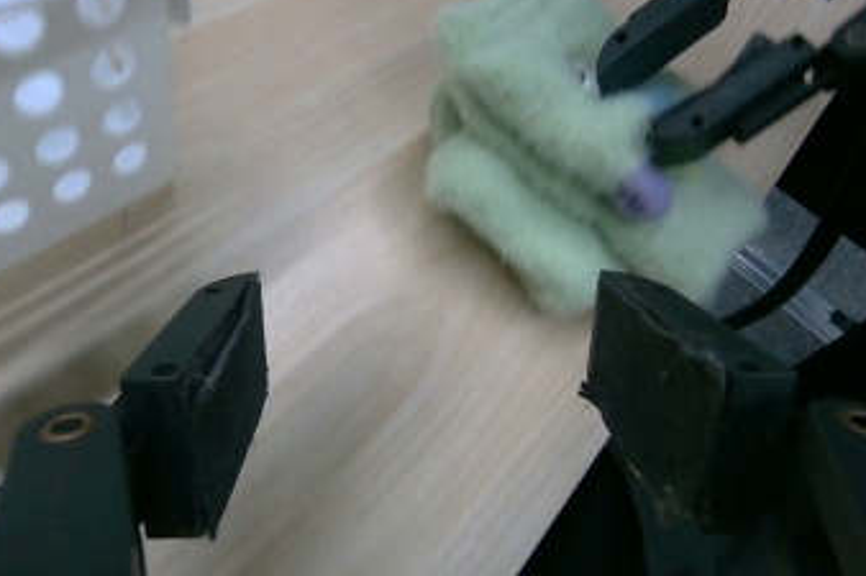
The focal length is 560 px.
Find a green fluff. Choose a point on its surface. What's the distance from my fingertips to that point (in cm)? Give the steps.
Where the fingertips would meet: at (434, 305), depth ≈ 11.4 cm
Green fluff: at (539, 144), depth ≈ 15.0 cm
Ahead = object depth − fingertip depth = 15.0 − 11.4 = 3.6 cm
Right of the fingertips ≈ 3.2 cm
Down from the fingertips ≈ -4.1 cm
Straight-line distance = √(ahead² + right² + down²) = √(3.6² + 3.2² + (-4.1)²) = 6.3 cm
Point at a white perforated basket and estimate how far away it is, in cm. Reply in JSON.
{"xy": [8, 67], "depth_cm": 9.4}
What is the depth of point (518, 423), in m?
0.154
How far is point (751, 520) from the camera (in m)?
0.068
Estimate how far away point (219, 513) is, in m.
0.072
